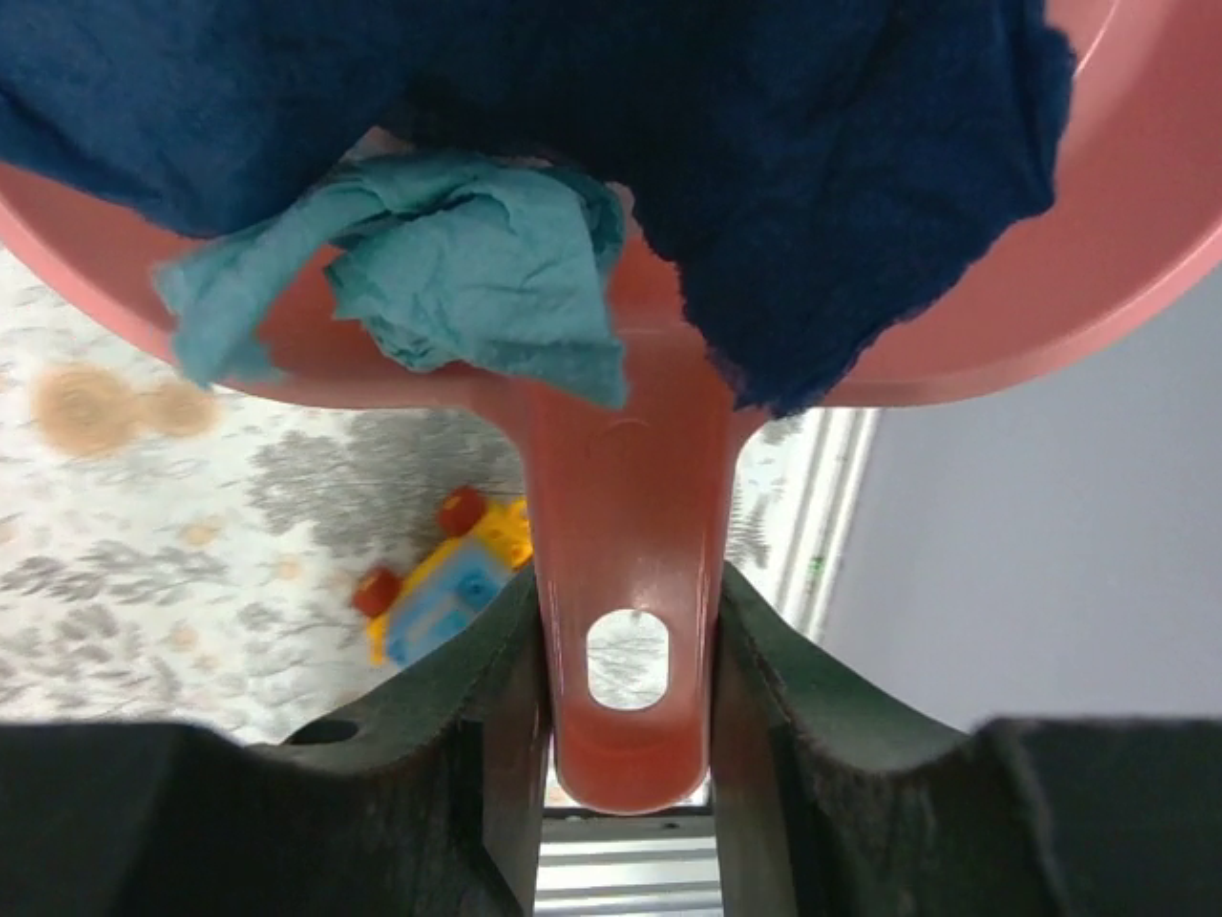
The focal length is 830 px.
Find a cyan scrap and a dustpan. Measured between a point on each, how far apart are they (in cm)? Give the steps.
Cyan scrap: pixel (445, 268), depth ≈ 7.8 cm
Dustpan: pixel (1194, 209), depth ≈ 8.5 cm
Gap across the image ≈ 7.6 cm
Depth gap = 8.5 − 7.8 = 0.7 cm
Distance = √(gap across the image² + depth gap²) = √(7.6² + 0.7²) = 7.6 cm
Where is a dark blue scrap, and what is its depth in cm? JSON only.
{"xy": [772, 134], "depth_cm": 7.7}
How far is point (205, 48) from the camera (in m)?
0.07
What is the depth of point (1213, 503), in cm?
31.7
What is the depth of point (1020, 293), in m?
0.10
